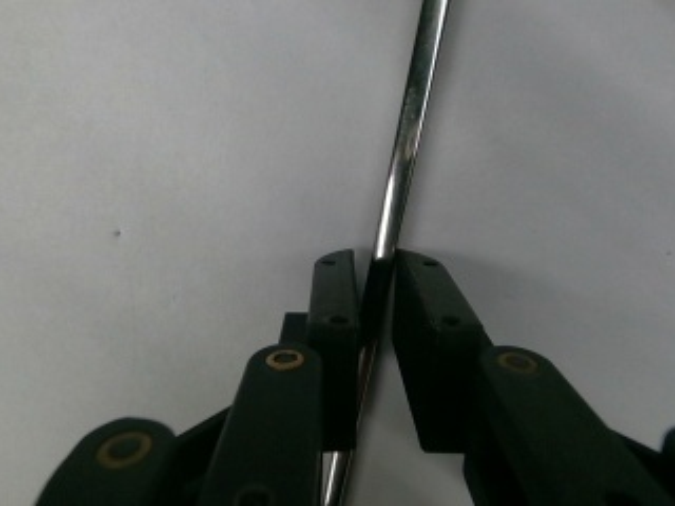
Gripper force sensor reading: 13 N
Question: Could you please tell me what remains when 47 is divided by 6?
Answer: The remainder is 5, since 6 times 7 is 42.

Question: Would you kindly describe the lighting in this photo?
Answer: The lighting is rather dim, giving the pale surface a greyish look.

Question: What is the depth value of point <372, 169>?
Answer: 10.4 cm.

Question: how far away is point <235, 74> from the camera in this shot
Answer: 10.1 cm.

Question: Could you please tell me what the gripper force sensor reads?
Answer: The gripper force sensor reads 13 N.

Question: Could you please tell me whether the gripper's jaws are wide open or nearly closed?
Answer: The gripper's jaws are nearly closed.

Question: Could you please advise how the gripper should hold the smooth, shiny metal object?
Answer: Grip it firmly so it doesn't slip.

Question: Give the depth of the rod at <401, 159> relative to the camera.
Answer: 10.4 cm.

